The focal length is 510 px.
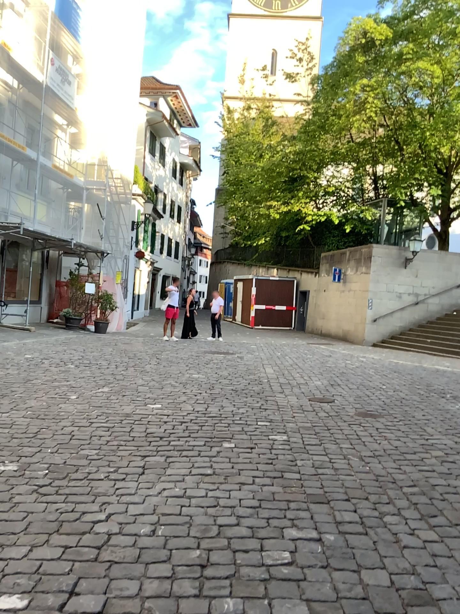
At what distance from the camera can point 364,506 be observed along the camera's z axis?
3.20 metres

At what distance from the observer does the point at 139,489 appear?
3279 millimetres

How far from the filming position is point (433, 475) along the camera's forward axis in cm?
385

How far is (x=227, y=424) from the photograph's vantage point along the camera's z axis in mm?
4969

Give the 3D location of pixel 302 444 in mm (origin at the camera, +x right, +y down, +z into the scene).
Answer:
(638, 1256, 4469)

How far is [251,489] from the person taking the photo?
3.37 m

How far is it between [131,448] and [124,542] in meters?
1.58

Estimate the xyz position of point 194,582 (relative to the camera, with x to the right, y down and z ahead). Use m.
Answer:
(-0.15, 1.24, 2.25)

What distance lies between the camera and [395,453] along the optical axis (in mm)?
4336

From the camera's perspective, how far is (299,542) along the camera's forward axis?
8.76 ft

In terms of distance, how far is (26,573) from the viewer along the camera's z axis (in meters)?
2.28

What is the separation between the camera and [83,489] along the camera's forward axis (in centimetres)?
324

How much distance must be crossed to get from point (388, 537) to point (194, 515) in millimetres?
1080

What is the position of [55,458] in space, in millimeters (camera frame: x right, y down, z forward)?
(-1304, 1182, 3822)
